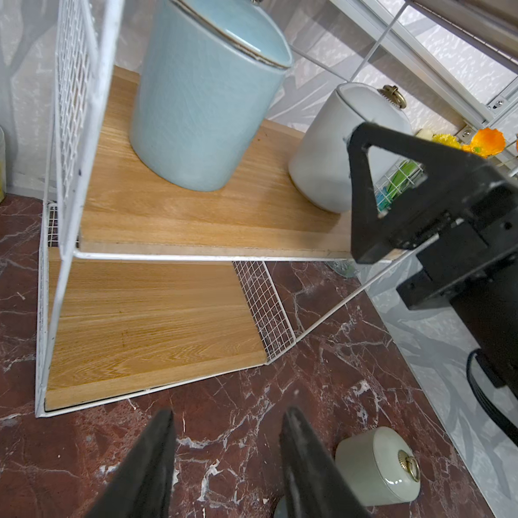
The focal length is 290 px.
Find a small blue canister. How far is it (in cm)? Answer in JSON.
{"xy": [219, 58], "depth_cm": 14.1}
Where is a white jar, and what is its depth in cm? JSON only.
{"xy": [320, 166], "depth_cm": 24.3}
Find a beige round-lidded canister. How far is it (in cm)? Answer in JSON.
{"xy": [377, 465], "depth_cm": 35.4}
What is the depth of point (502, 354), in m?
0.14
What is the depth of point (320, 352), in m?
0.53
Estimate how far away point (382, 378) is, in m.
0.57
